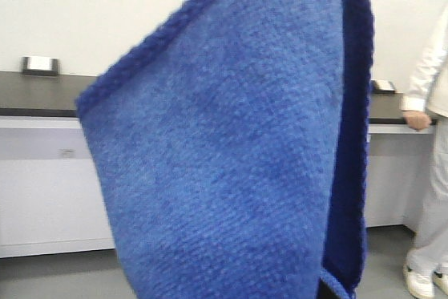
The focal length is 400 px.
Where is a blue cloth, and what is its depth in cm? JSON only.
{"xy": [236, 183], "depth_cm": 7.9}
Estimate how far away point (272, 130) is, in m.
0.079
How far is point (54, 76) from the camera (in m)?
1.761
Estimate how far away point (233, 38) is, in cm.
8.0
